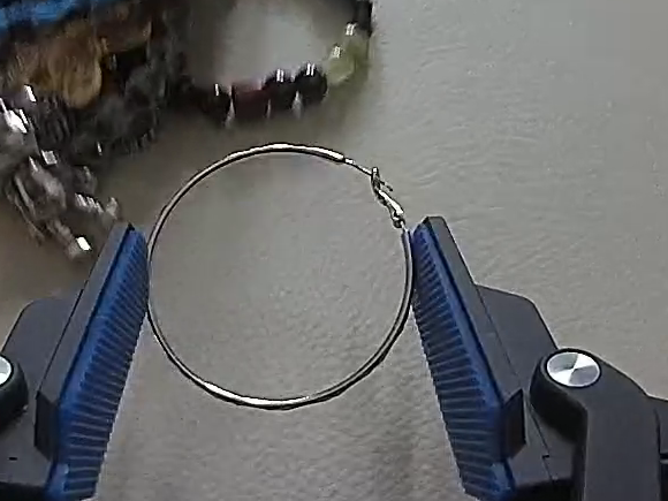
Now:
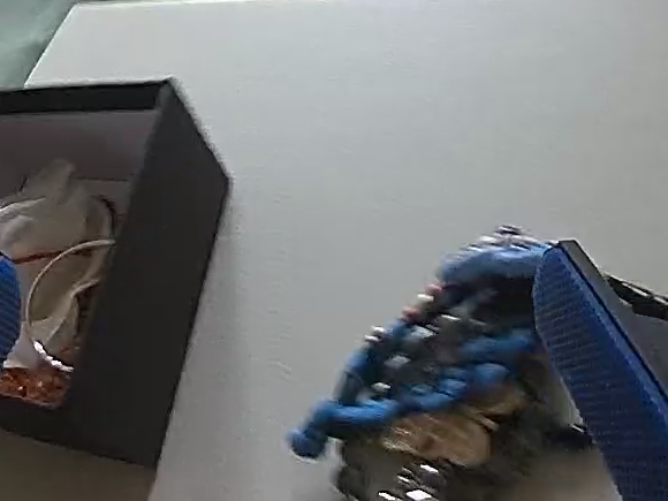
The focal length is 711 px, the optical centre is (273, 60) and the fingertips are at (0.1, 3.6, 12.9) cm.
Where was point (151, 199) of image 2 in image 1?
out of view
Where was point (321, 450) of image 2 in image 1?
out of view
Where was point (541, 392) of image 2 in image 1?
[174, 33]
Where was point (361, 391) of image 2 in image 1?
out of view
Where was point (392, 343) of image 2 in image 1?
out of view
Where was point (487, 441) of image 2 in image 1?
[100, 80]
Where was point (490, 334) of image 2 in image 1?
out of view
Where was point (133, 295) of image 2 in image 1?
out of view
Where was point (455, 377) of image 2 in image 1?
out of view
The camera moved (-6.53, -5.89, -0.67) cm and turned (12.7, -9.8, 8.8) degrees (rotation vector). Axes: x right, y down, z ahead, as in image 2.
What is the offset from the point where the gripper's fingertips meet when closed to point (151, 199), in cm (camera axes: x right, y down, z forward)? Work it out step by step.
Same point in image 1: out of view, so can't triangulate
Depth ≈ 21.3 cm
Right of the camera ≈ -3.8 cm
Down from the camera ≈ 4.3 cm
Offset = (right, down, depth) − fingertips = (-3.8, 4.3, 21.3) − (0.1, 3.6, 12.9) = (-3.9, 0.7, 8.4) cm
Between the fingers? no
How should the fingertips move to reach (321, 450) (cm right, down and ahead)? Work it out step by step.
Same point in image 1: out of view, so can't triangulate
Depth ≈ 17.8 cm
Right of the camera ≈ 1.4 cm
Down from the camera ≈ 11.0 cm
Offset = (right, down, depth) − fingertips = (1.4, 11.0, 17.8) − (0.1, 3.6, 12.9) = (1.3, 7.4, 4.9) cm
Between the fingers? no
